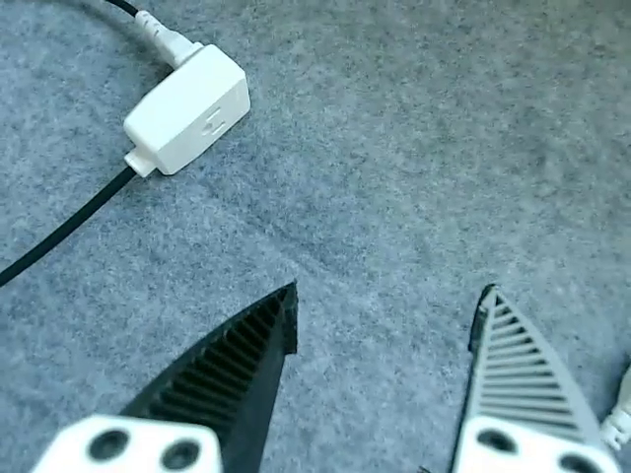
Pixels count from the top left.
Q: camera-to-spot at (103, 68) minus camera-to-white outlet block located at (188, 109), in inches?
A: approximately 1.3 inches
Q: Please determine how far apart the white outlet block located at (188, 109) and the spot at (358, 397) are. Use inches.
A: approximately 5.0 inches
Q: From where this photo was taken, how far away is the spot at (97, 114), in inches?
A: approximately 7.6 inches
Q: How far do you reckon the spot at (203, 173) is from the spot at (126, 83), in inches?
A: approximately 2.2 inches
